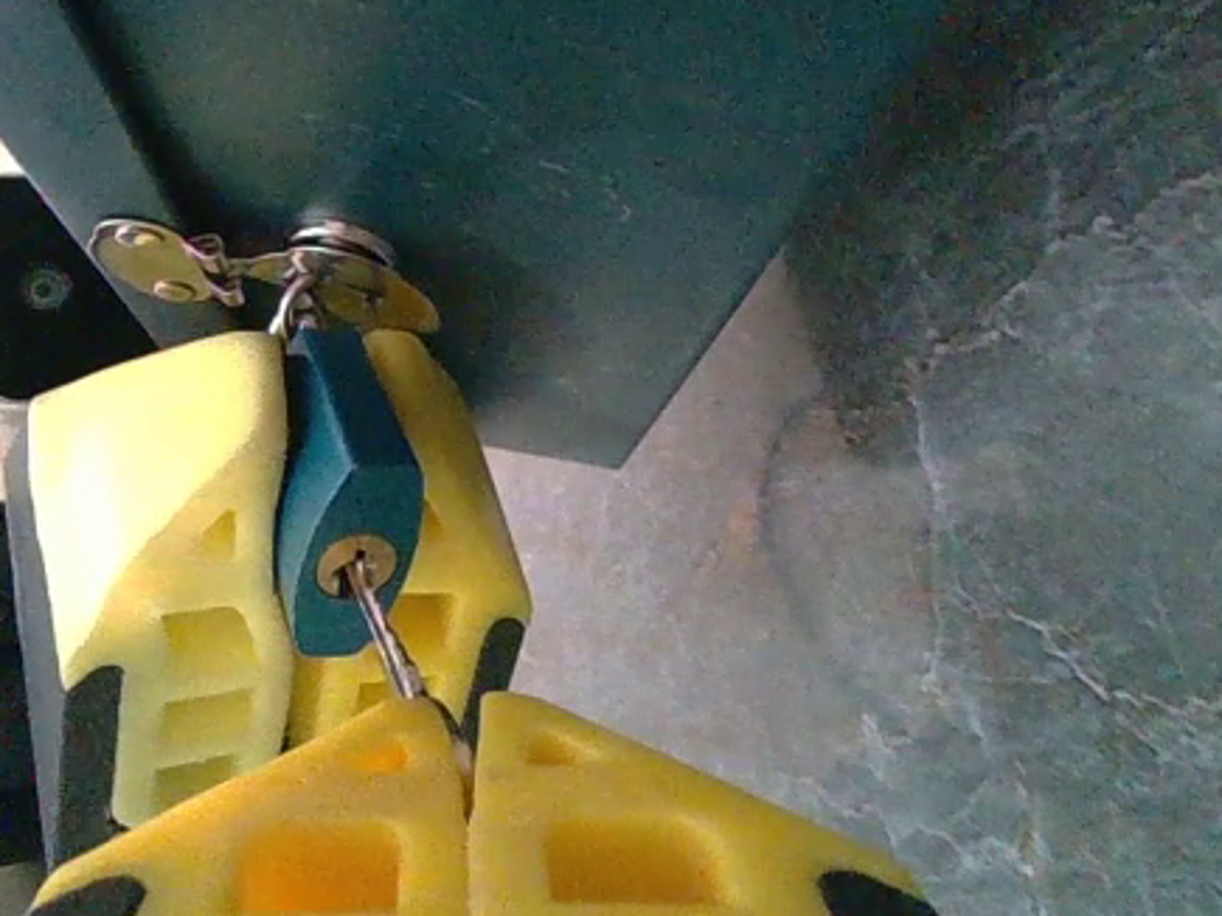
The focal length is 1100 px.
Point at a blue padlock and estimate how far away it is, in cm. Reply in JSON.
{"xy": [355, 490], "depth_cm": 10.4}
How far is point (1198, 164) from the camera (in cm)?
10.6
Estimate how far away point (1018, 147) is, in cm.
13.2
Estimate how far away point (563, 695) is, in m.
0.322
